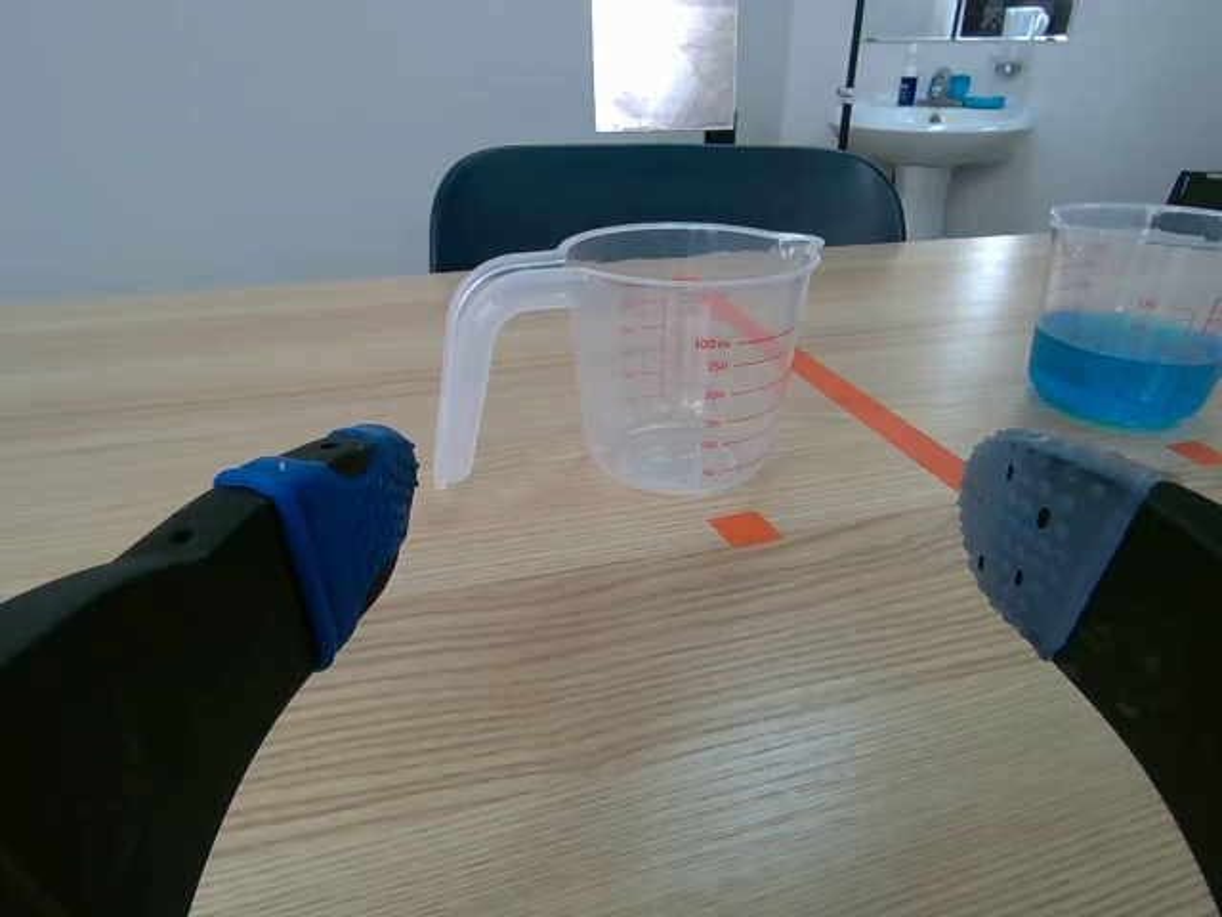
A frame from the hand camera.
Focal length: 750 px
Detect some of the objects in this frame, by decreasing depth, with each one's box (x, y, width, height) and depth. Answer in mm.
1. metal faucet: [918, 67, 44, 40]; 2331 mm
2. white sink: [850, 97, 183, 142]; 2274 mm
3. dark blue chair: [430, 143, 475, 128]; 667 mm
4. orange tape: [792, 348, 172, 143]; 329 mm
5. clear plastic measuring cup: [1029, 204, 193, 224]; 324 mm
6. orange tape: [708, 510, 75, 38]; 273 mm
7. clear plastic measuring cup: [433, 224, 390, 269]; 247 mm

